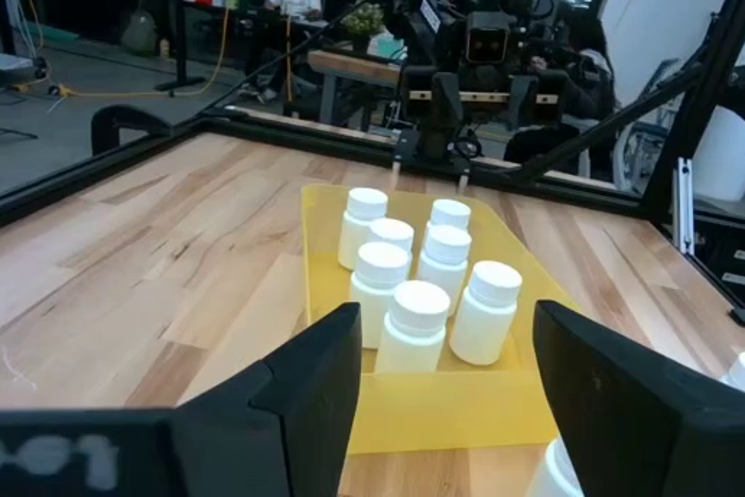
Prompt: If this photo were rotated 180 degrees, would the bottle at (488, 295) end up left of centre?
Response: Yes.

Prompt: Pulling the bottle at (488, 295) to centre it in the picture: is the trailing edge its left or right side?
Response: Right.

